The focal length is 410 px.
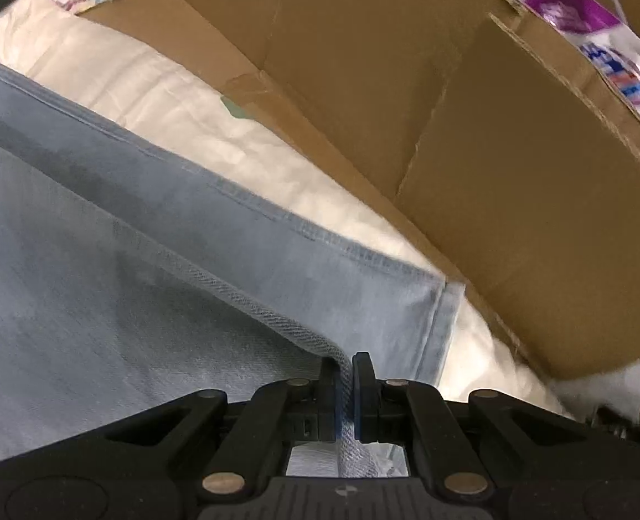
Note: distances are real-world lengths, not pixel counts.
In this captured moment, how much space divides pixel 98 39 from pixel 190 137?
214mm

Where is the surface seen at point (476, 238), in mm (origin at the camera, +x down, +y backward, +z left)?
(-18, -320, -125)

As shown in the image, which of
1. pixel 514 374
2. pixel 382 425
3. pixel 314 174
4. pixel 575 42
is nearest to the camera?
pixel 382 425

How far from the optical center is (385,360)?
29.1cm

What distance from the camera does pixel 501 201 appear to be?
10.80 inches

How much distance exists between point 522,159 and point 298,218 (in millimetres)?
175

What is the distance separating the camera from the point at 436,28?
0.253 meters

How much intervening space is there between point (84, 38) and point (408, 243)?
437mm

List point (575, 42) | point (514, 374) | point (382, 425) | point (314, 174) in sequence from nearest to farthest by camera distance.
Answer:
point (382, 425) < point (575, 42) < point (514, 374) < point (314, 174)

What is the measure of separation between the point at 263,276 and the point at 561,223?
21.1 cm

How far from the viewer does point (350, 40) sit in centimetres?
32.4

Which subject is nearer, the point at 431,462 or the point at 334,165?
the point at 431,462

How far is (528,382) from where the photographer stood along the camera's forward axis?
0.311 meters

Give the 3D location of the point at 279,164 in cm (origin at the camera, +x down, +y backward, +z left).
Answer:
(-8.4, -36.2, 3.6)

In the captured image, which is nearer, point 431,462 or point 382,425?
point 431,462

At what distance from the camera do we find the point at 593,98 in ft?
0.687

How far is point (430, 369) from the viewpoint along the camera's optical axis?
288 millimetres

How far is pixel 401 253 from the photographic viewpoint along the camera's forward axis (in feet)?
1.112

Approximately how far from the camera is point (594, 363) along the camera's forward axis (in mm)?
275

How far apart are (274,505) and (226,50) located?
0.504 metres

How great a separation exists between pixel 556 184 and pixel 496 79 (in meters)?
0.073

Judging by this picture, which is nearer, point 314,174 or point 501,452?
point 501,452

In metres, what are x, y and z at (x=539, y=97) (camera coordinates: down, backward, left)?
(-0.093, -0.199, -0.121)
